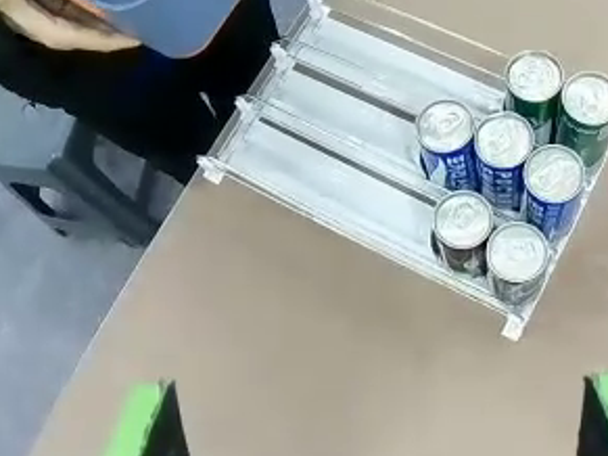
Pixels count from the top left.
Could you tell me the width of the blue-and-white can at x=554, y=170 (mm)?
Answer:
48 mm
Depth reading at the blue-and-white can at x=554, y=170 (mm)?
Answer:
614 mm
